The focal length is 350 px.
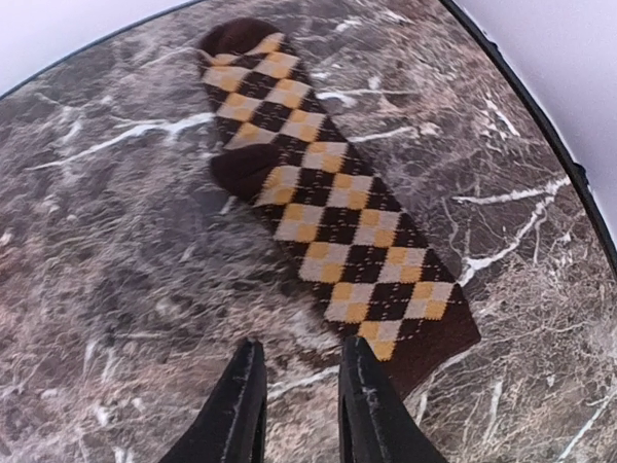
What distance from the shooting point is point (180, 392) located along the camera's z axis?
7.44 inches

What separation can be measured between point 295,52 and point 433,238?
0.587 feet

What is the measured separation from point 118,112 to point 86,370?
0.198m

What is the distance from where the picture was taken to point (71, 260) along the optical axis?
21.1cm

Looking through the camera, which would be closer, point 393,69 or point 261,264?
point 261,264

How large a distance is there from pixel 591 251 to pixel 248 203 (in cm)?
26.5

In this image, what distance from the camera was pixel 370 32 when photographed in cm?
27.2

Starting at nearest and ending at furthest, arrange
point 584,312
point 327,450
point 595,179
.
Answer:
point 327,450, point 584,312, point 595,179

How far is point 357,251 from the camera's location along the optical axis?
21.1 centimetres

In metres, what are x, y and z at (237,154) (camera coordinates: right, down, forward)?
(-0.047, -0.051, 0.227)

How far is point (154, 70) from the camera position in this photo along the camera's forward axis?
10.17 inches

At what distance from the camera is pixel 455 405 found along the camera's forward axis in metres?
0.188

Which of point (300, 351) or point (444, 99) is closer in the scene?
point (300, 351)

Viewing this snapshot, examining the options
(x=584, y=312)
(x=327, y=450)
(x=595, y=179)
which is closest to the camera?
(x=327, y=450)

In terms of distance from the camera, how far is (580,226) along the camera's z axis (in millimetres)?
223

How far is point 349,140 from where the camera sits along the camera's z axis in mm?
239

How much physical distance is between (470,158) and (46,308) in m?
0.326

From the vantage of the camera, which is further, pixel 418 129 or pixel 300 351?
pixel 418 129

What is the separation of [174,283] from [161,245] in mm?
27

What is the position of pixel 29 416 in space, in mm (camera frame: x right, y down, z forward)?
(-203, 136, 176)

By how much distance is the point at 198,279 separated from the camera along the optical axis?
21.0 cm

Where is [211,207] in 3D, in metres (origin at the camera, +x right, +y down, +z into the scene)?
(-0.063, -0.016, 0.223)

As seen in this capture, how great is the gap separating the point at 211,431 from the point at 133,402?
0.607 ft
